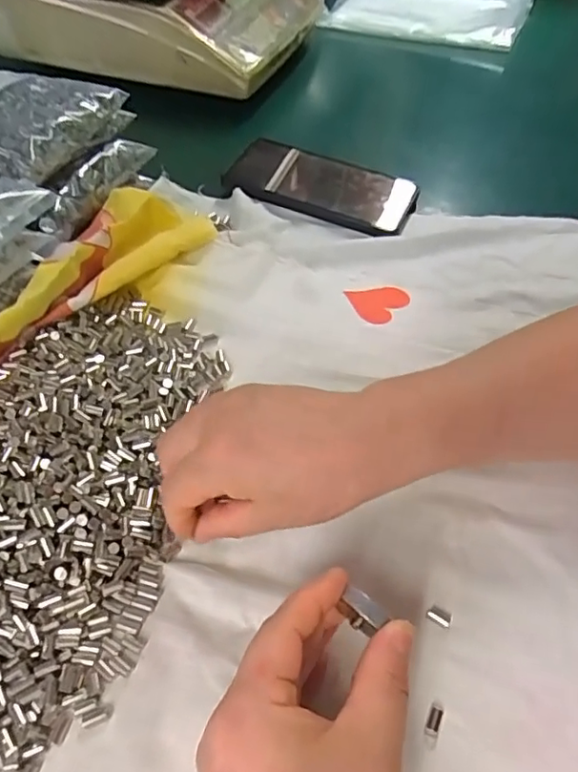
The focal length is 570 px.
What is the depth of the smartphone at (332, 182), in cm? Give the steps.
Edge pixels: (234, 161), (411, 213)
Physical size across the line of sight ≈ 16.3 cm
Size in pixels = √((411 − 234)² + (213 − 161)²) = 184 px
Distance from the camera = focal length × physical size / size in pixels = 570 × 16.3 / 184 = 50.5 cm
